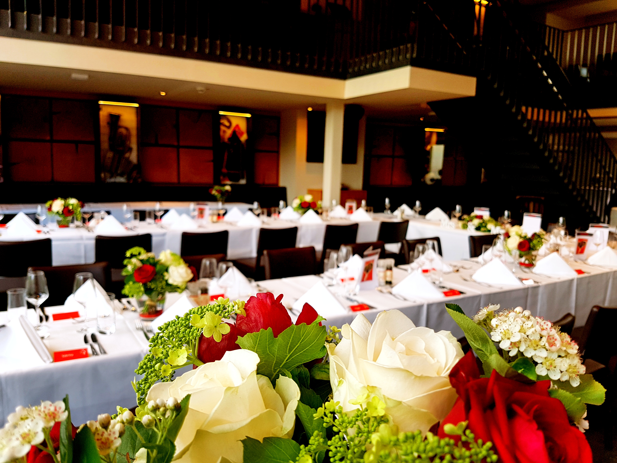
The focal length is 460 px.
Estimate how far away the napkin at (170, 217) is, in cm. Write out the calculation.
Edge pixels: (162, 224), (176, 210)
Physical size ≈ 21.0 cm
Apparent size = √((176 − 162)² + (224 − 210)²) = 20 px
Depth = focal length × physical size / apparent size = 460 × 21.0 / 20 = 483.0 cm
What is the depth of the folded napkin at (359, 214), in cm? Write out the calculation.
Edge pixels: (349, 218), (371, 218)
Physical size ≈ 26.7 cm
Apparent size = 371 − 349 = 22 px
Depth = focal length × physical size / apparent size = 460 × 26.7 / 22 = 558.3 cm
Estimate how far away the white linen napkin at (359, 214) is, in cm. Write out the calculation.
Edge pixels: (349, 217), (371, 218)
Physical size ≈ 26.7 cm
Apparent size = √((371 − 349)² + (218 − 217)²) = 22 px
Depth = focal length × physical size / apparent size = 460 × 26.7 / 22 = 558.3 cm
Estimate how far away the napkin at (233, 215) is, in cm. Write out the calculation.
Edge pixels: (224, 221), (238, 208)
Physical size ≈ 21.7 cm
Apparent size = √((238 − 224)² + (221 − 208)²) = 19 px
Depth = focal length × physical size / apparent size = 460 × 21.7 / 19 = 525.4 cm
